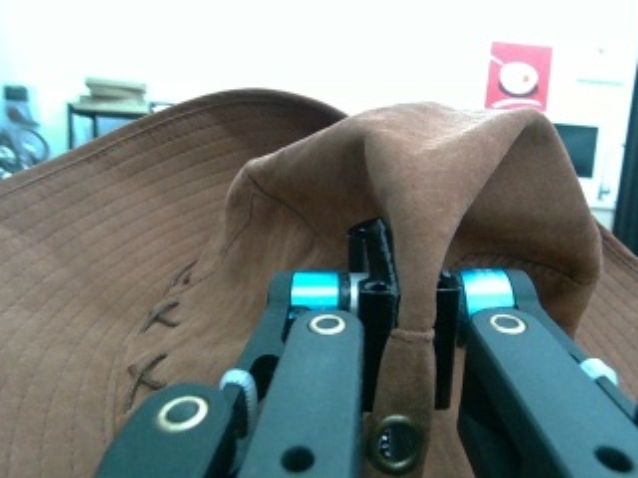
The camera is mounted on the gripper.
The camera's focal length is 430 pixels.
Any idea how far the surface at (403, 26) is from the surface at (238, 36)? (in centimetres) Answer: 110.9
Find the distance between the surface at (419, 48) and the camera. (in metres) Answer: 2.946
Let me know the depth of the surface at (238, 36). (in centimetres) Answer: 283.3
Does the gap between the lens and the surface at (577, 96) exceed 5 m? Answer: no
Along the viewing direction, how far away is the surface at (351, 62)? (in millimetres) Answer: 2927
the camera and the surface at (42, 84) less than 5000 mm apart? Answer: yes
